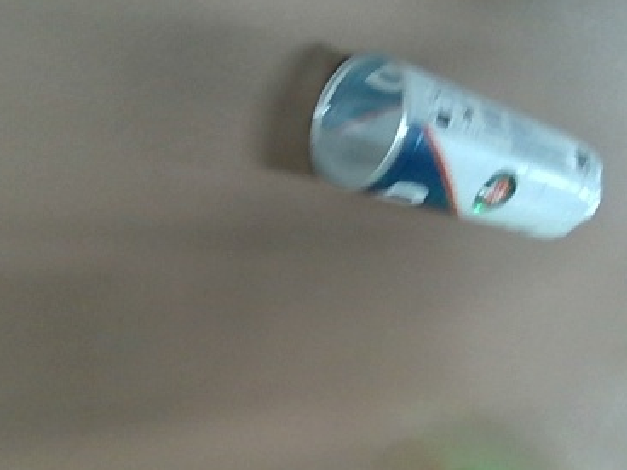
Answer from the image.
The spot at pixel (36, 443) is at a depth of 15.3 inches.
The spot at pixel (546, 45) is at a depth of 18.7 inches.
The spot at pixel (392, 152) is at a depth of 14.1 inches.
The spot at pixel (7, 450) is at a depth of 15.0 inches.
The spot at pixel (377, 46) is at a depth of 15.8 inches.
